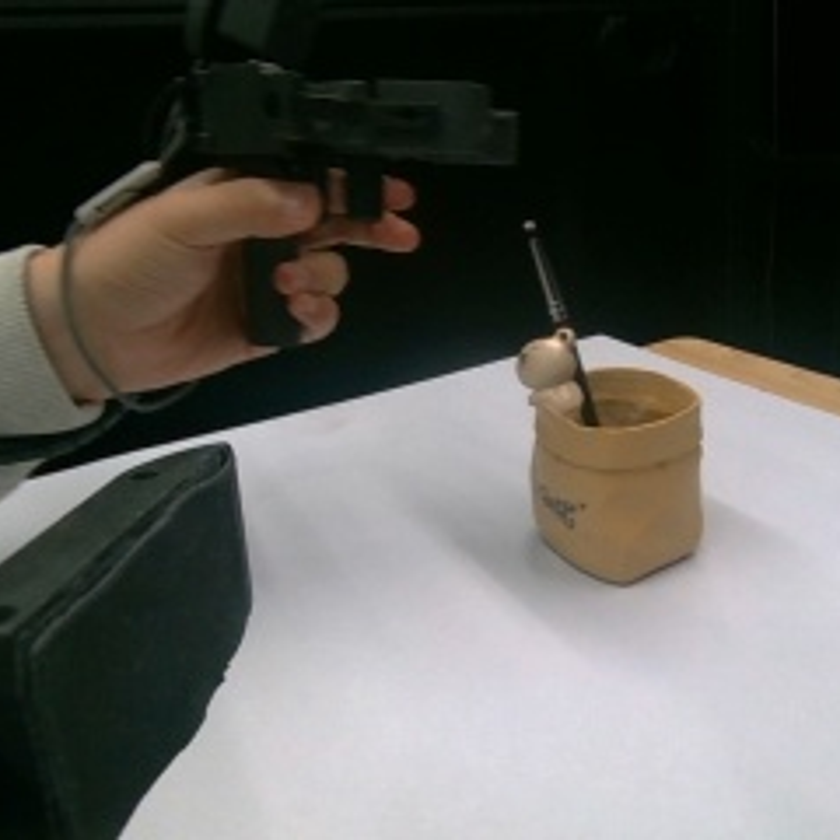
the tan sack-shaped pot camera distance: 319 mm.
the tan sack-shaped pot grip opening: 74 mm.
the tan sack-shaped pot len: 105 mm.
